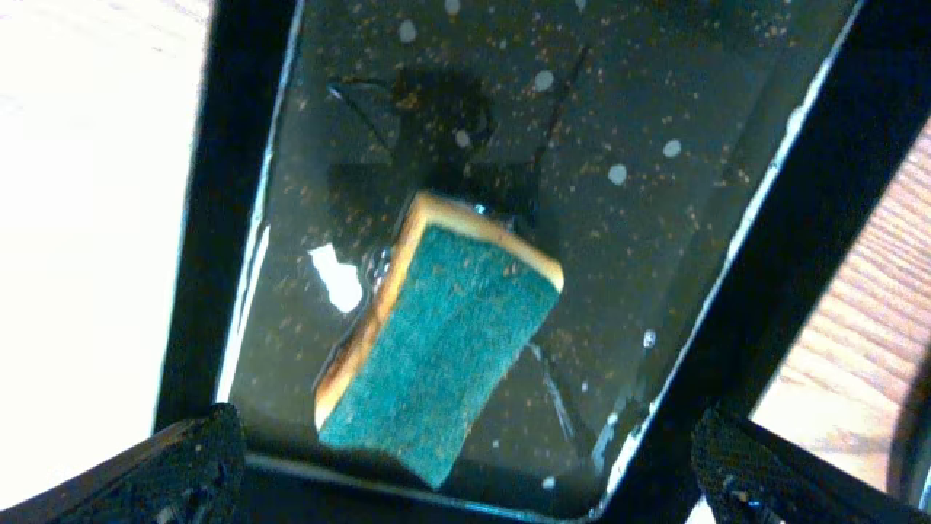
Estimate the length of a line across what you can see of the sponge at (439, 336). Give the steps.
Real size ≈ 9.0 cm
Edges: (379, 451), (498, 224)
Apparent size = sqrt((498 - 379)^2 + (451 - 224)^2) = 256 px
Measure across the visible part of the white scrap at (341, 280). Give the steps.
Real size ≈ 2.6 cm
Edges: (325, 245), (354, 308)
Apparent size = sqrt((354 - 325)^2 + (308 - 245)^2) = 69 px
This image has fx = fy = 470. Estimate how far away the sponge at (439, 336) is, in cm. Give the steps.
Depth = focal length * real size / apparent size = 470 * 9.0 / 256 = 16.5 cm
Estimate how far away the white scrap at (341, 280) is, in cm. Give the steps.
Depth = focal length * real size / apparent size = 470 * 2.6 / 69 = 17.7 cm
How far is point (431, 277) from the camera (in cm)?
14.5
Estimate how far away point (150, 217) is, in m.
0.164
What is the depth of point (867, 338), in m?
0.201
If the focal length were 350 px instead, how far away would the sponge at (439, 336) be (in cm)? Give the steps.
Depth = focal length * real size / apparent size = 350 * 9.0 / 256 = 12.3 cm
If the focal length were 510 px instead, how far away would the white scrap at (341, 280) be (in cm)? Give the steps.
Depth = focal length * real size / apparent size = 510 * 2.6 / 69 = 19.2 cm
